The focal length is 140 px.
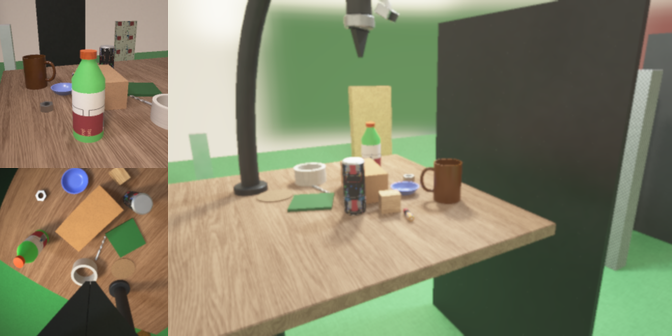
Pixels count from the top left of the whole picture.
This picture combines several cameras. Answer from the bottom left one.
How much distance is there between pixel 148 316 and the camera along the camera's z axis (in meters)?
0.651

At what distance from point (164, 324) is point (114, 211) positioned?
29.79 inches

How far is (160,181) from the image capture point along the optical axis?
37.2 cm

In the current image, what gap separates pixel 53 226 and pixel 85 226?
14.0cm

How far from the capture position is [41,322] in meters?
2.062

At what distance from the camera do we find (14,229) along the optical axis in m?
0.494

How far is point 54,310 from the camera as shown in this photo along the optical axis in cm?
188.7

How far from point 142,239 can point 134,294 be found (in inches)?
10.67

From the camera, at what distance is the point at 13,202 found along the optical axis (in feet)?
1.472

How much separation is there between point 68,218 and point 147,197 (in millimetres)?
211

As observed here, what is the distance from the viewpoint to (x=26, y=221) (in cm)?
47.6

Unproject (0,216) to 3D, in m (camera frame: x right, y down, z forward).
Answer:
(-0.323, -0.134, 0.475)

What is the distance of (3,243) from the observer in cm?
52.4

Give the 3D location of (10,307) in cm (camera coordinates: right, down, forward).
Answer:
(-122.7, 86.8, 198.4)

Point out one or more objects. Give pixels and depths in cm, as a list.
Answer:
- bowl (74, 181): 40.2 cm
- bottle (30, 248): 37.8 cm
- block (119, 175): 34.3 cm
- tile (125, 238): 46.4 cm
- can (138, 202): 29.2 cm
- box (89, 218): 37.7 cm
